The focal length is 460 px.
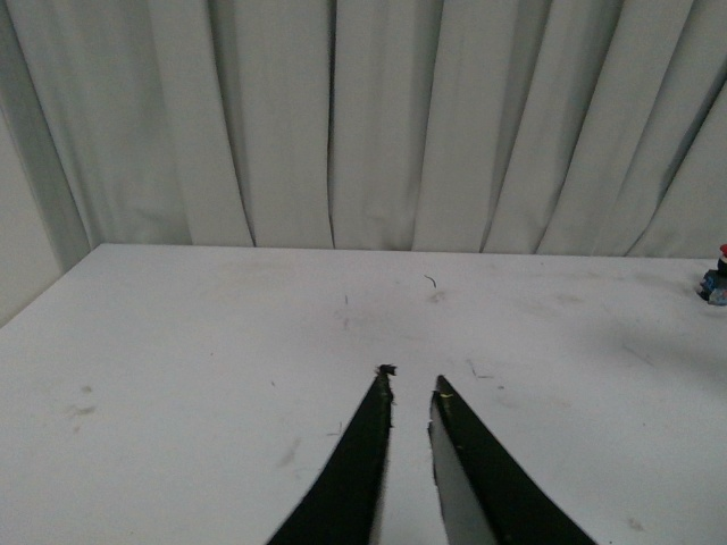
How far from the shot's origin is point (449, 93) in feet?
1.775

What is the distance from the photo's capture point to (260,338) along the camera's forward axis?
1.708 feet

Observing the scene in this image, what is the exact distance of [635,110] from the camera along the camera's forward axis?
54.3cm

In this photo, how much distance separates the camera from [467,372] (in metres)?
0.479

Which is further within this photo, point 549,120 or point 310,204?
point 310,204

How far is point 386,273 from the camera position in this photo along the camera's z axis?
0.649 meters

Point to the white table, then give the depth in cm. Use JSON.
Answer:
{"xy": [228, 376], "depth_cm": 46.6}

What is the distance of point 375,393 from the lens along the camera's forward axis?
90 mm

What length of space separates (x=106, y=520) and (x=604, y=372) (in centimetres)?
48.0

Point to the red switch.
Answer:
[716,281]

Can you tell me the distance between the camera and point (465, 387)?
1.504ft

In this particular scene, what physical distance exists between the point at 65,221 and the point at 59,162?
0.081 meters

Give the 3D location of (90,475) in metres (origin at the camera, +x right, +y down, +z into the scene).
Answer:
(-0.222, 0.159, 0.364)

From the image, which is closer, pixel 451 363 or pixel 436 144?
pixel 451 363

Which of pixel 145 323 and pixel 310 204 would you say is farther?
pixel 310 204

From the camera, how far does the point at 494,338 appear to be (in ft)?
1.735

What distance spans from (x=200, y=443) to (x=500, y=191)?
487 millimetres

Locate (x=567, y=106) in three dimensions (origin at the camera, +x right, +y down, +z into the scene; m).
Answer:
(0.252, -0.215, 0.558)

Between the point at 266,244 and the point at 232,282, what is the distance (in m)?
0.106
